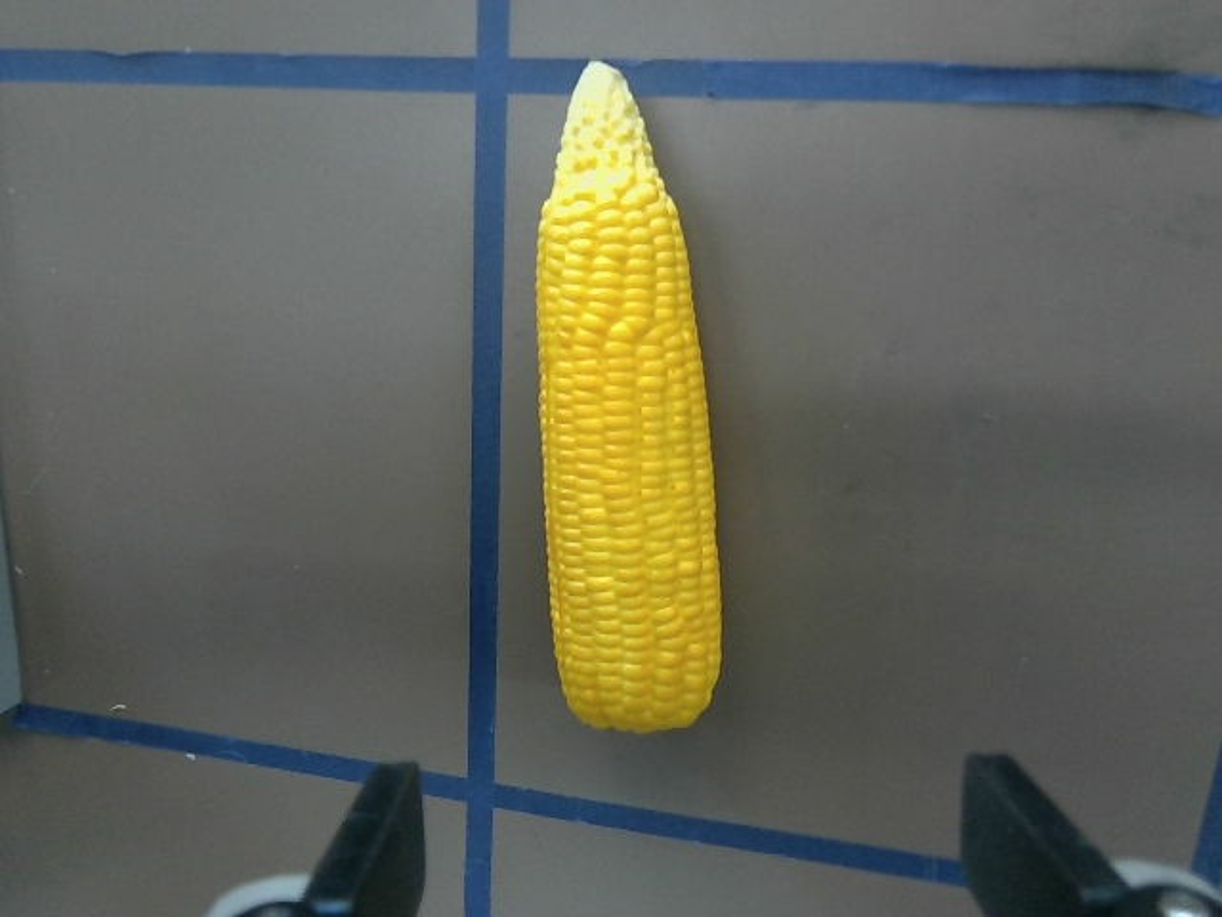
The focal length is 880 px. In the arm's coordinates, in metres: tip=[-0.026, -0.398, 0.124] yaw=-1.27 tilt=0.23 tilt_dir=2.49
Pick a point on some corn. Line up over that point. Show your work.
Corn: at (634, 583)
Spot straight below the gripper: (720, 589)
Error right in the picture ≈ -0.022 m
Error up in the picture ≈ 0.007 m
Picture right, in the arm's axes = (cos(yaw), sin(yaw)) = (cos(-1.27), sin(-1.27)) = (0.296, -0.955)
Picture up, in the arm's axes = (-sin(yaw), cos(yaw)) = (0.955, 0.296)
Move = error right * picture right + error up * picture up = -0.022 * (0.296, -0.955) + 0.007 * (0.955, 0.296) = (0.000, 0.023) m
Goal = tip + move = (-0.026, -0.398) + (0.000, 0.023) = (-0.026, -0.375) m
Length of the move = sqrt(0.000^2 + 0.023^2) = 0.023 m
Lined up to begin with (within 0.02 m)? 0.023 >= 0.02, so no
